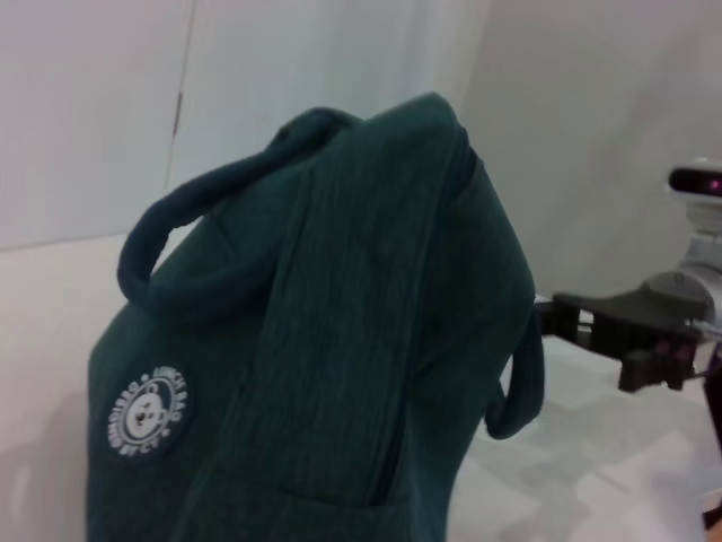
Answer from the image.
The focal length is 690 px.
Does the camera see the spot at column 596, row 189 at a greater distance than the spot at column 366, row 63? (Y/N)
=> Y
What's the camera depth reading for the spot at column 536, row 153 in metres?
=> I'd estimate 1.34 meters.
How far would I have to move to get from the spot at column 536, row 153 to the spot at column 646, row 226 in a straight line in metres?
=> Around 0.25 meters.
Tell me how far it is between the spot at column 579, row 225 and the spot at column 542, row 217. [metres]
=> Around 0.07 meters, point to point.
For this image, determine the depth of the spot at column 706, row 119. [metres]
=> Somewhere near 1.28 meters.
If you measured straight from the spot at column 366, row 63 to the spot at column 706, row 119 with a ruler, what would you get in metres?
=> Just about 0.70 meters.
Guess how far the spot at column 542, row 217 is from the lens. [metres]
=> Somewhere near 1.35 meters.
